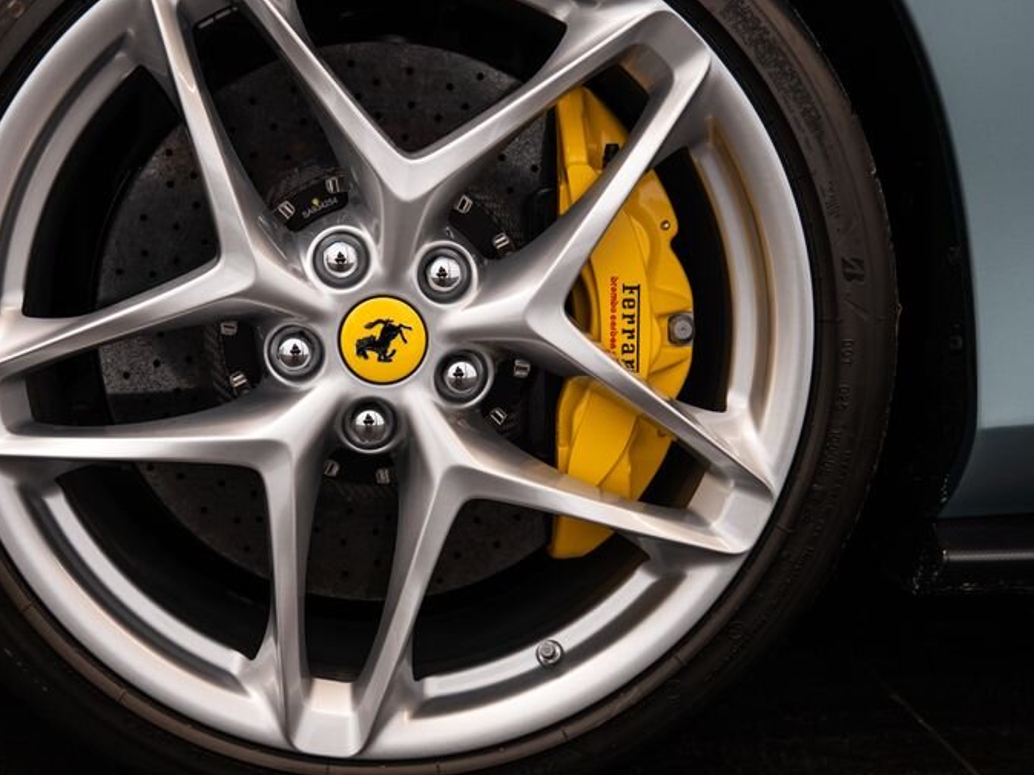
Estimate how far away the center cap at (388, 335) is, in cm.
86.8
